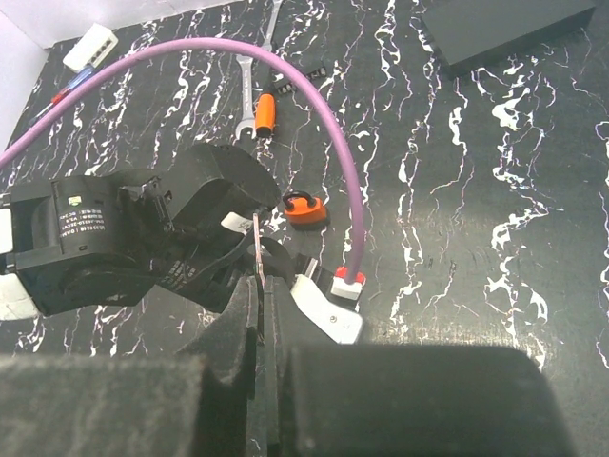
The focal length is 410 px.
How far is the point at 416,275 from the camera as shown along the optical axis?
440 mm

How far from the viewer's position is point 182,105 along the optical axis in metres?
0.654

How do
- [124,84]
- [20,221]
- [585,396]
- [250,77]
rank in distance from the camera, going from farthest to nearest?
[124,84] > [250,77] > [585,396] > [20,221]

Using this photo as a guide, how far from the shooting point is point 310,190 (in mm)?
519

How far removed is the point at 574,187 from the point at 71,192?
45.4 cm

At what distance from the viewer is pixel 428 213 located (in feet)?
1.523

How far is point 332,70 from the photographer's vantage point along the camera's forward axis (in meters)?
0.589

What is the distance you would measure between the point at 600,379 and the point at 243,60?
0.593 metres

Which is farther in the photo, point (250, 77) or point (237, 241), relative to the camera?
point (250, 77)

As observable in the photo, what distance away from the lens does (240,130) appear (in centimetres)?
59.0

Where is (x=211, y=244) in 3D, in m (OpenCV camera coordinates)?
(-0.065, 0.011, 0.284)

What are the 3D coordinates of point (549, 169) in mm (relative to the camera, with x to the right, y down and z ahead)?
(252, -60, 447)

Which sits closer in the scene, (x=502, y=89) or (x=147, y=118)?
(x=502, y=89)

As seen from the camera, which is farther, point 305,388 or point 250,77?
point 250,77

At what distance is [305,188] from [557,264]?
276 millimetres

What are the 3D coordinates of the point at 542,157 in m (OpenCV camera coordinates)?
(0.249, -0.074, 0.454)

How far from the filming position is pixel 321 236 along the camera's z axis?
49.0 cm

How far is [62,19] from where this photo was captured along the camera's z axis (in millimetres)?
809

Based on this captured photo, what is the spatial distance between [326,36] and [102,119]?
0.409 meters

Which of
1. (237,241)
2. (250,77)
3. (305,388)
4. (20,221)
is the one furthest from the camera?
(250,77)

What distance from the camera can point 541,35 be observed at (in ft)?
1.640

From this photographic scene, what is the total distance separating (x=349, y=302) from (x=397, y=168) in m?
0.255
